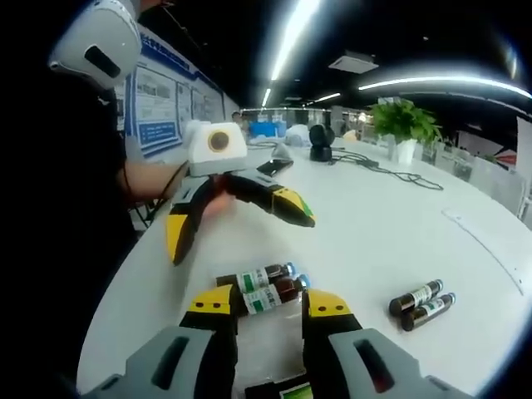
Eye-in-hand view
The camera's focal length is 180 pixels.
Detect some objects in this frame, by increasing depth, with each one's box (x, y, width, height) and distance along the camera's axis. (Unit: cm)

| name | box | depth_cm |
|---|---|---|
| small brown glass vial | [236, 274, 73, 43] | 12.2 |
| small brown glass vial | [216, 263, 81, 30] | 13.2 |
| black smartphone | [257, 159, 36, 18] | 49.2 |
| green potted plant | [371, 99, 71, 66] | 54.0 |

